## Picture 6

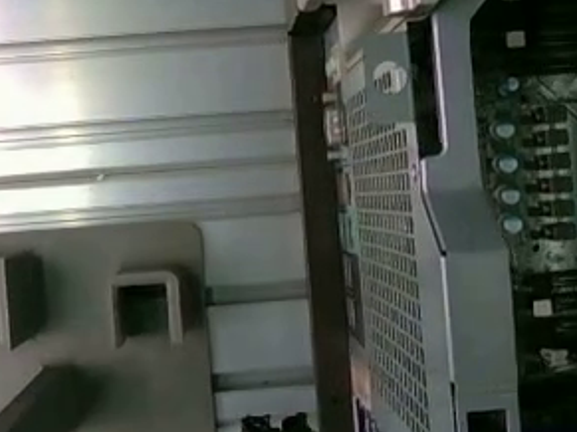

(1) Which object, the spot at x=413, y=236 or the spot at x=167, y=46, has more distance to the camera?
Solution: The spot at x=167, y=46.
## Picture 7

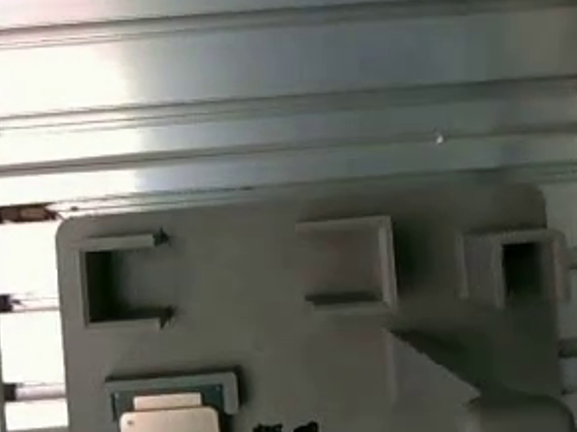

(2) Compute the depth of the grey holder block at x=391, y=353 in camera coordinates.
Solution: ~35.1 centimetres.
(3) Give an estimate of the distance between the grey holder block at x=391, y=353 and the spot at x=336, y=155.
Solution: ~9.1 centimetres.
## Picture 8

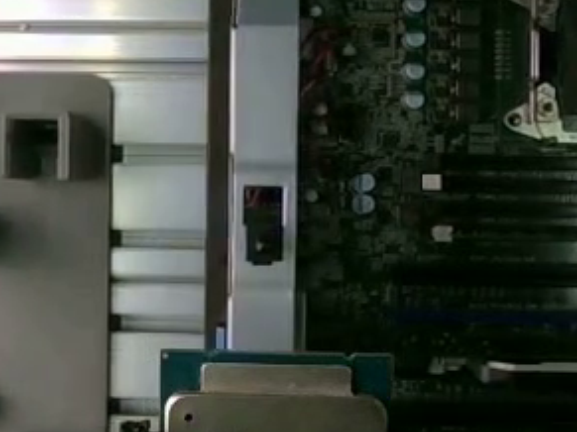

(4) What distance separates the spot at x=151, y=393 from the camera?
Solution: ~36.8 centimetres.
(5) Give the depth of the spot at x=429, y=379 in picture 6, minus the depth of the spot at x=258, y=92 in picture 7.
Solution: -13.2 centimetres.
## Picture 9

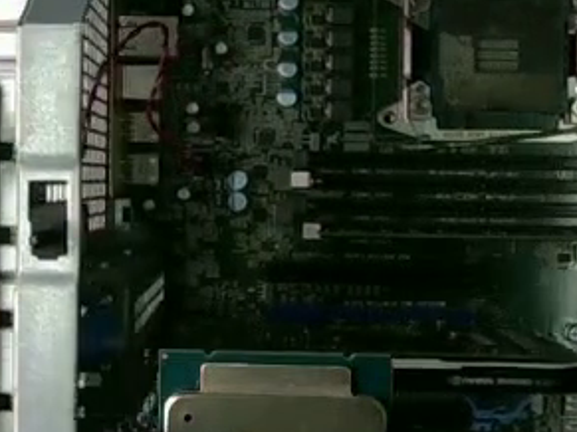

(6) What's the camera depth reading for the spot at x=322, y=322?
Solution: ~34.9 centimetres.
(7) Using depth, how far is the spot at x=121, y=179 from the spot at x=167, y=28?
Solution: ~6.6 centimetres.
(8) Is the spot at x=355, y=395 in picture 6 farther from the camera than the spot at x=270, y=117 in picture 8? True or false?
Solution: True.
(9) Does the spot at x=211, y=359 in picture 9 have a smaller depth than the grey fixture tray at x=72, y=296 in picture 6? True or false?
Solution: True.
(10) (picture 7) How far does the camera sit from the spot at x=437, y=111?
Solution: ~35.9 centimetres.
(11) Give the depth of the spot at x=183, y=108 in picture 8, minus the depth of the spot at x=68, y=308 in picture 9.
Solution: 16.6 centimetres.
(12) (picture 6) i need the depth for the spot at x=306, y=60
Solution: ~34.4 centimetres.
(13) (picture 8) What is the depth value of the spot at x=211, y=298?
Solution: ~35.1 centimetres.
